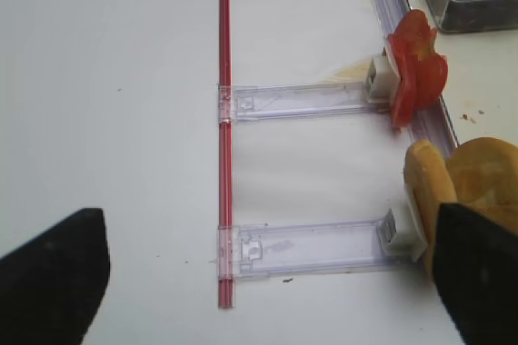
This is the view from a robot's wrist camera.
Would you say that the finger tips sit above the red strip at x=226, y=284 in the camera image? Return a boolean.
true
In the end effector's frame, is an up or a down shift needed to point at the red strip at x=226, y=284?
down
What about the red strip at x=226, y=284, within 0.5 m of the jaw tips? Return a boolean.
true
